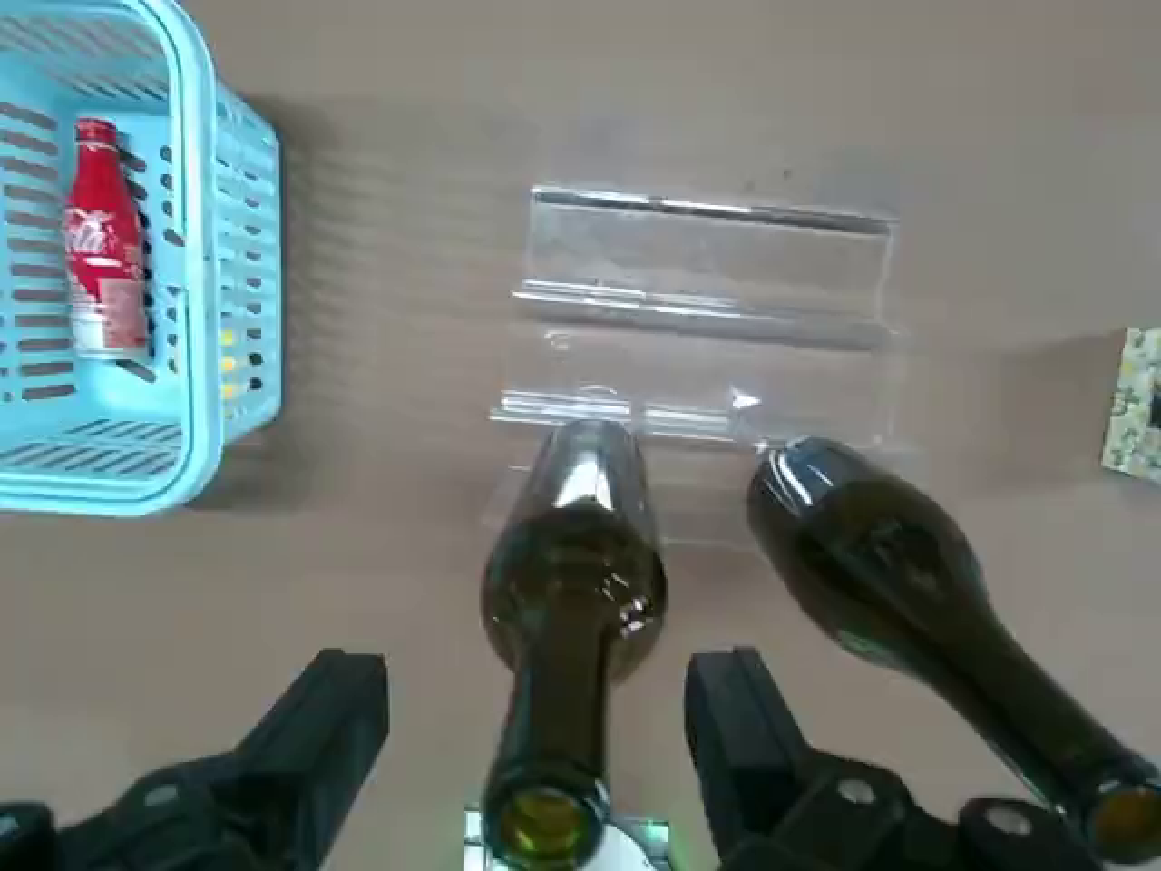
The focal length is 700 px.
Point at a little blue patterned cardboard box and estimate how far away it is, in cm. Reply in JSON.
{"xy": [1131, 452], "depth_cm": 57.5}
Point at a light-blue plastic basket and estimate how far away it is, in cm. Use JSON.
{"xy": [115, 440], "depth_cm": 54.2}
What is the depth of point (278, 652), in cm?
65.4
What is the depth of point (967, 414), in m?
0.599
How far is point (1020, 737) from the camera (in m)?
0.210
